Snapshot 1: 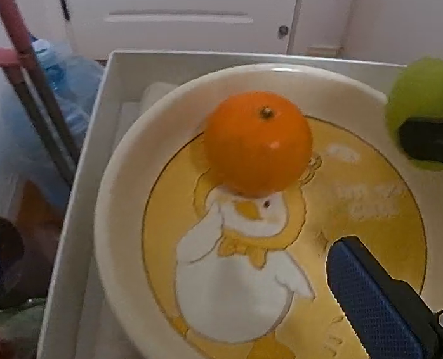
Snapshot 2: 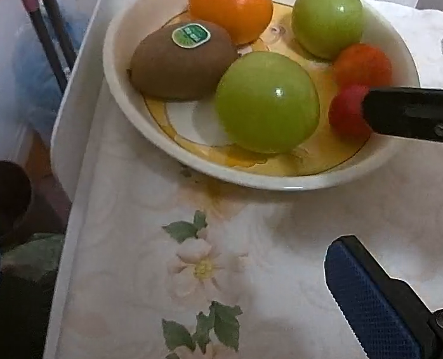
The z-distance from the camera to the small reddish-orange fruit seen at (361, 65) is 0.22 m.
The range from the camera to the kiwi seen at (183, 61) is 0.20 m.
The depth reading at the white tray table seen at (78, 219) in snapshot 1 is 0.17 m.
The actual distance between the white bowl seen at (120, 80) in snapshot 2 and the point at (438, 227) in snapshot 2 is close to 0.20 m.
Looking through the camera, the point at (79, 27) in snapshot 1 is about 1.18 m away.
